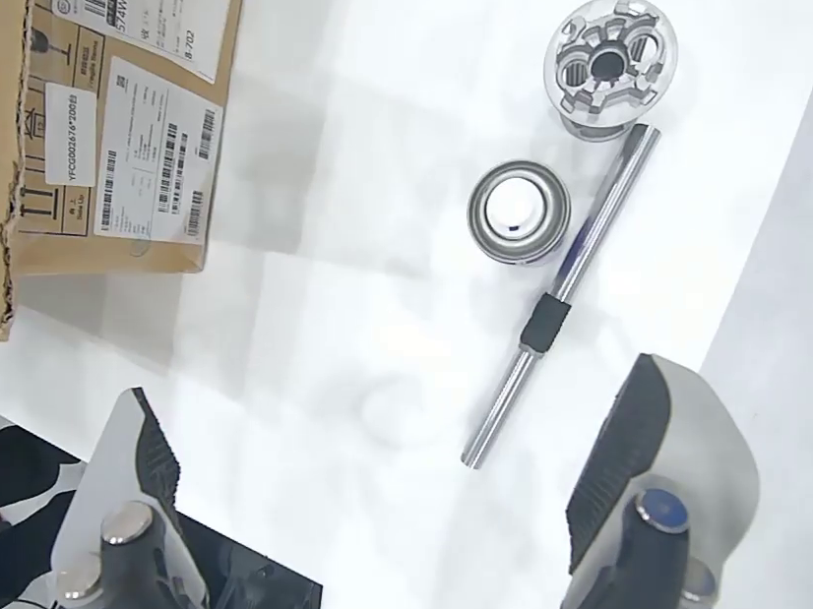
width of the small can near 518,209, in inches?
1.7 inches
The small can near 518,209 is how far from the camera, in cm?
19.4 centimetres
